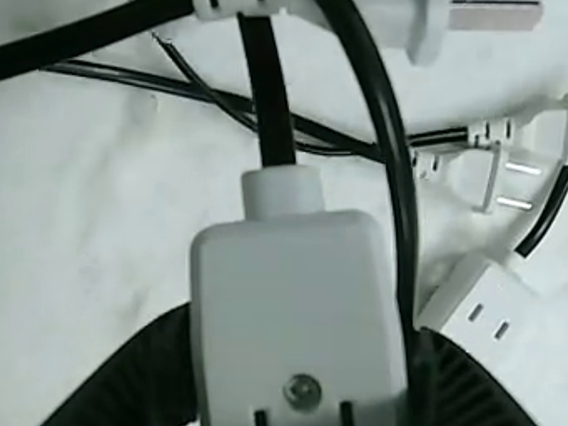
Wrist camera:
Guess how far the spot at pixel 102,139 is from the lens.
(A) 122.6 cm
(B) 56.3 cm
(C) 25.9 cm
(C) 25.9 cm
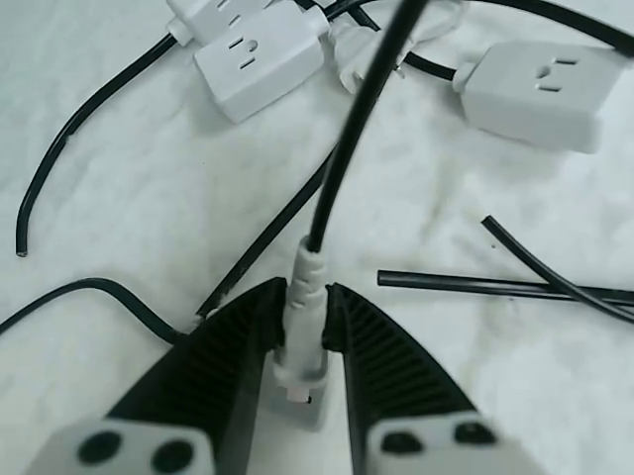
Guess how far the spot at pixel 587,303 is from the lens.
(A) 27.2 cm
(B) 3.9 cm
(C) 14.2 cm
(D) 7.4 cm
(C) 14.2 cm
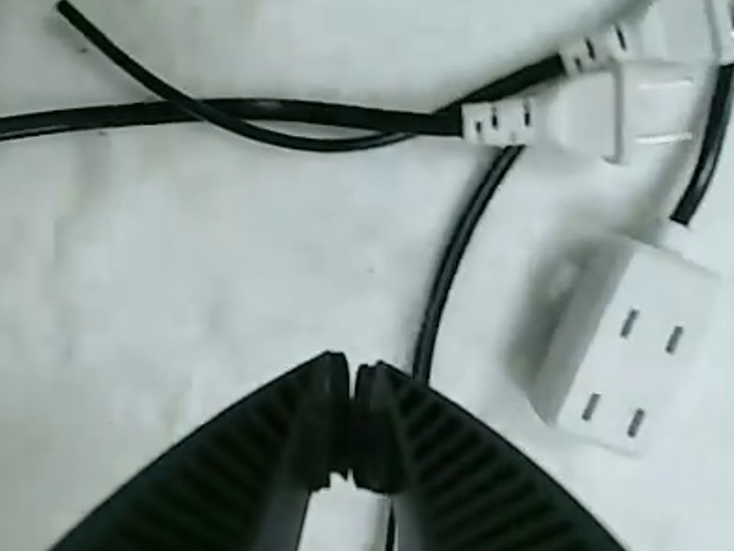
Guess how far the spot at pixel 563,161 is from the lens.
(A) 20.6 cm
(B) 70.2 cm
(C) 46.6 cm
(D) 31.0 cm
(A) 20.6 cm
